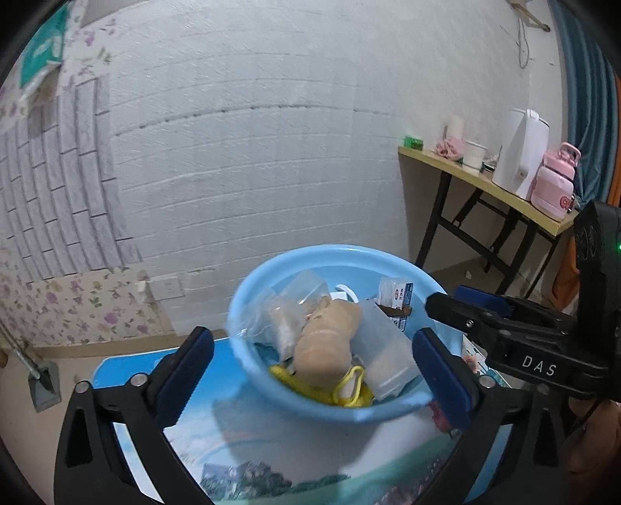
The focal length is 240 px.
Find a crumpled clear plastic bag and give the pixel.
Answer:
(280, 315)

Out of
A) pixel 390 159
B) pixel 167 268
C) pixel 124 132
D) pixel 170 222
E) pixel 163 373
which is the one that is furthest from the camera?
pixel 390 159

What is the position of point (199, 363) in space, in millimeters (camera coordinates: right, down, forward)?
(-49, 46, 90)

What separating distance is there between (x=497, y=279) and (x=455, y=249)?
0.510 meters

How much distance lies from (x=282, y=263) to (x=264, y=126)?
43.8 cm

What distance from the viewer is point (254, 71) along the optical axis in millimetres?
456

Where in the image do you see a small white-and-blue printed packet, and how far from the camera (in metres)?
(396, 297), 0.279 metres

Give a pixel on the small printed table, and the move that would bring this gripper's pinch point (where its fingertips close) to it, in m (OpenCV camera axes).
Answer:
(248, 458), offset (-0.066, 0.174, 0.048)

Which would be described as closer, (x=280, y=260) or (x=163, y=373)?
(x=163, y=373)

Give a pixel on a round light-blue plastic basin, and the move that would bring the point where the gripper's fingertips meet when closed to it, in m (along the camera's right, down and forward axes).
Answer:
(351,412), offset (0.030, 0.079, 0.019)

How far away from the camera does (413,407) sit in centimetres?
15.0

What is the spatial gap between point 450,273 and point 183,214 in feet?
4.700

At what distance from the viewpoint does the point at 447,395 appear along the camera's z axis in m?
0.068

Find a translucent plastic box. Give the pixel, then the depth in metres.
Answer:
(384, 350), 0.215 metres

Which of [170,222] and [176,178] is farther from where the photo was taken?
[170,222]

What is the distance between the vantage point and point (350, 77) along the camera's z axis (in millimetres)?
539

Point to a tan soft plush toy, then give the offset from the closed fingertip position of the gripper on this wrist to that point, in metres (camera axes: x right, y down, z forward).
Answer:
(330, 346), offset (0.014, 0.030, 0.041)

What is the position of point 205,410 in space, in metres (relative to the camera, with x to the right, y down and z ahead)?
(-0.126, 0.178, 0.221)

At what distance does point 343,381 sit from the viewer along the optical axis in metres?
0.194

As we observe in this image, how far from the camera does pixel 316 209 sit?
0.762 m

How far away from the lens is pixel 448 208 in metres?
0.948

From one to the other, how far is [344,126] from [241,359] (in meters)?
0.673

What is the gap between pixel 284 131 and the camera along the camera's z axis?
1.913 ft
